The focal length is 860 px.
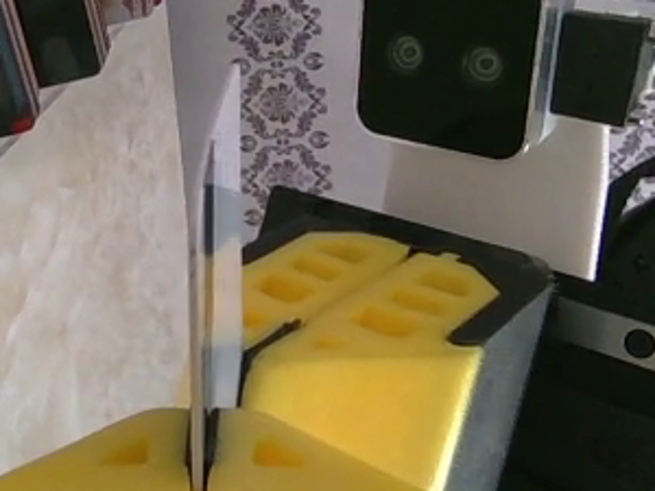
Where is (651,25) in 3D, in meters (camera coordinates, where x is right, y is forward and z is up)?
(0.065, 0.180, 0.045)

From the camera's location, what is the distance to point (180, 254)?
0.618 meters

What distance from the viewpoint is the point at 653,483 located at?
0.604 feet

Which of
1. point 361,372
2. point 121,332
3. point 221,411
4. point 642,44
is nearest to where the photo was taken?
point 221,411

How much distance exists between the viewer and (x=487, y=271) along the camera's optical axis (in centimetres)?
17.5

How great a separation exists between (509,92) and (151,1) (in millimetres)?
142

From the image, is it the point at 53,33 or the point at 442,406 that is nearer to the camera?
the point at 442,406

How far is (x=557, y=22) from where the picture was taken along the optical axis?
18.4 cm

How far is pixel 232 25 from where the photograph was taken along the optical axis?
0.633 meters

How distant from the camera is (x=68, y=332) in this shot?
40.8cm

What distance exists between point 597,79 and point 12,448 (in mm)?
273

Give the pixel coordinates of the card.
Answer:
(217,245)

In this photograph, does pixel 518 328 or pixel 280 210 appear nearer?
pixel 518 328

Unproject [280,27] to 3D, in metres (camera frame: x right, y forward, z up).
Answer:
(-0.035, 0.632, 0.163)

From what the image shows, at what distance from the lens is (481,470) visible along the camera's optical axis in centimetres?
16.2

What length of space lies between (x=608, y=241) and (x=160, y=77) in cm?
39.0

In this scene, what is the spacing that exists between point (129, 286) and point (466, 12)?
36.0cm

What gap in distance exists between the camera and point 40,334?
1.231ft
